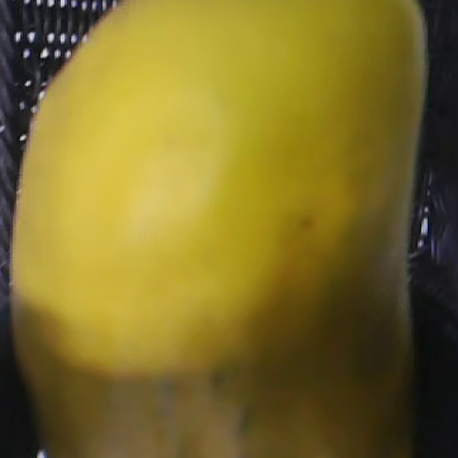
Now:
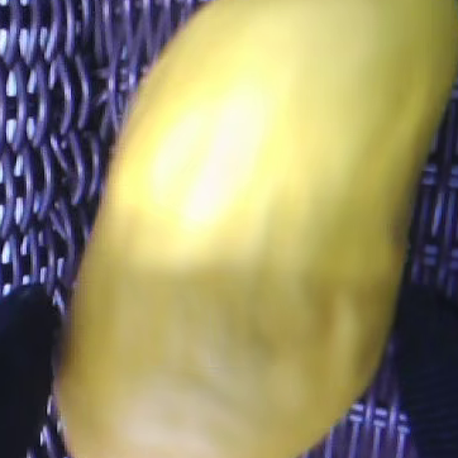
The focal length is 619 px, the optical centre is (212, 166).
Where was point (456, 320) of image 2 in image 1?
on the gripper
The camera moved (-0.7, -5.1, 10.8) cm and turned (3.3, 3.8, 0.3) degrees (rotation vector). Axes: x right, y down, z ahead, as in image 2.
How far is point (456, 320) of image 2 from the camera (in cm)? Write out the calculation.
Match in image 1: it moves with the camera, so can't triangulate
Depth by eye ≈ 10.1 cm
